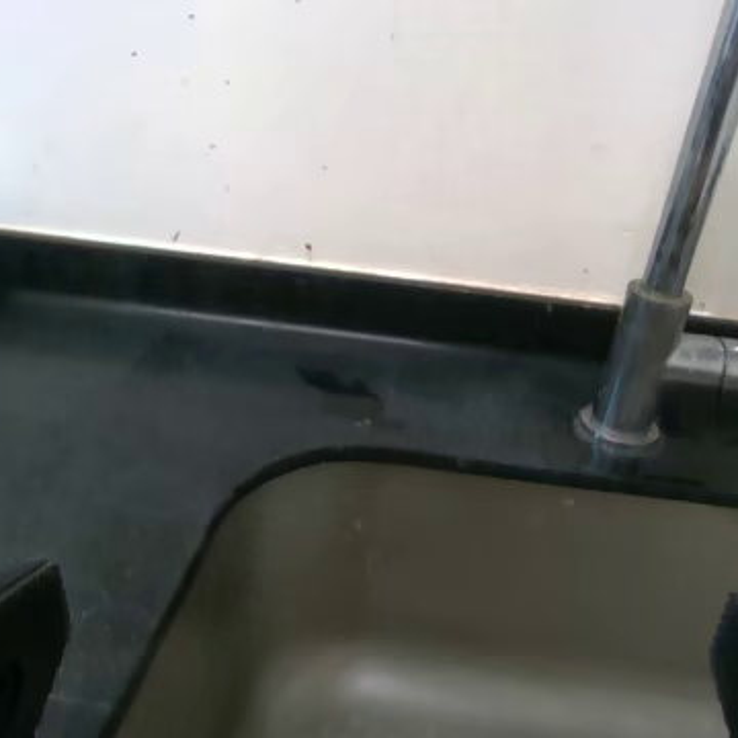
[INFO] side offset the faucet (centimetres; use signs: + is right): +15.1
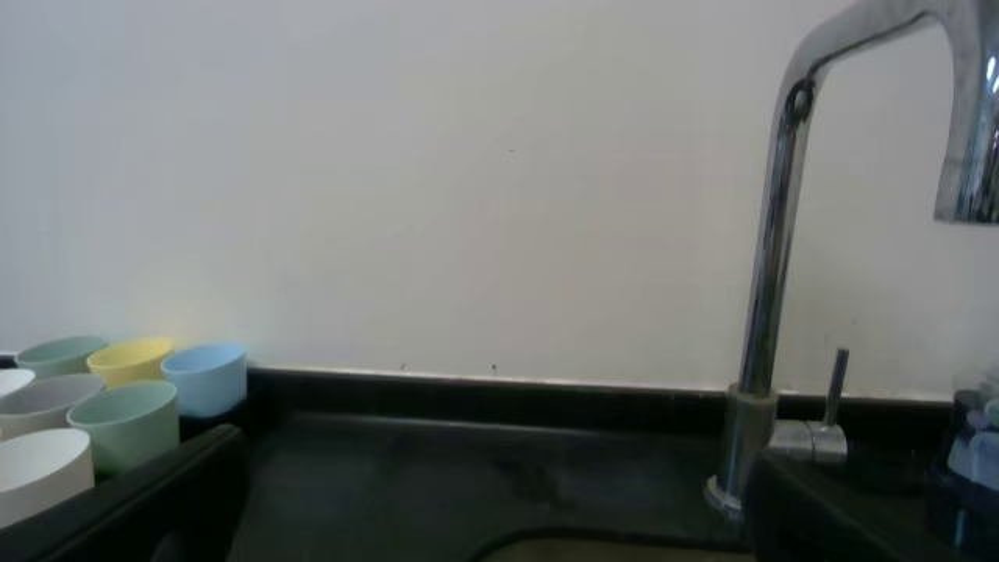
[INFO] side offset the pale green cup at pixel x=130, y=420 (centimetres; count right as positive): -29.6
